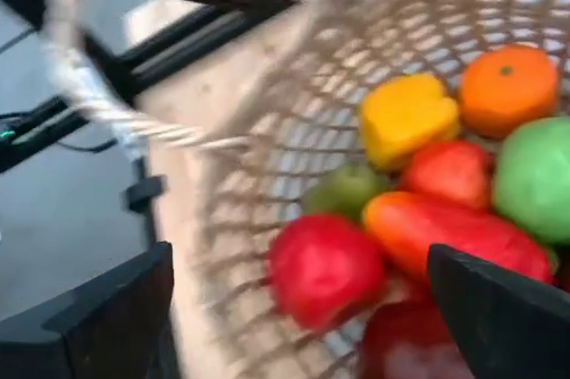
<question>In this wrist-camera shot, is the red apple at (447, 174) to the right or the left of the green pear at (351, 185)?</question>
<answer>Right</answer>
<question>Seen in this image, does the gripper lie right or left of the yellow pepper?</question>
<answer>Left</answer>
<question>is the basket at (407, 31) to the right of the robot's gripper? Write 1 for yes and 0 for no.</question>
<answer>1</answer>
